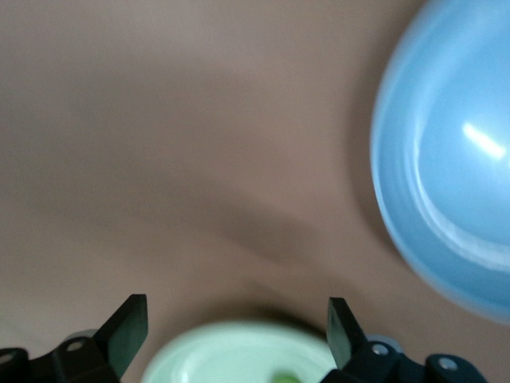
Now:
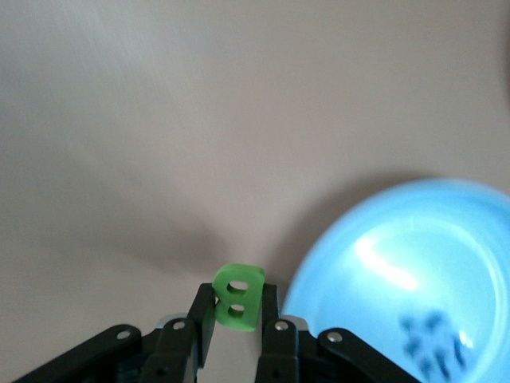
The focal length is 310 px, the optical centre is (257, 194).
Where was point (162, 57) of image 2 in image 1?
out of view
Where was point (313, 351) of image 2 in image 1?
on the gripper
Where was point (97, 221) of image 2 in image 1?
[161, 54]
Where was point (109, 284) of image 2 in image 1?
[185, 114]
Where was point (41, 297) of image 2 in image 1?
[135, 139]
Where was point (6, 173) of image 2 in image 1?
[83, 31]
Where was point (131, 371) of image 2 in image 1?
on the gripper
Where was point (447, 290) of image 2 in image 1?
out of view
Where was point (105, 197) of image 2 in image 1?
[162, 28]
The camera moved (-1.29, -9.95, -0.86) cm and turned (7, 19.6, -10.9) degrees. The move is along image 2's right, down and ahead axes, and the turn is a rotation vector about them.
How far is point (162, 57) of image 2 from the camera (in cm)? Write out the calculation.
Match in image 1: out of view, so can't triangulate
Estimated depth ≈ 18.1 cm
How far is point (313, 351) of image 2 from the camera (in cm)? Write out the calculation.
Match in image 1: it moves with the camera, so can't triangulate
Estimated depth ≈ 11.2 cm
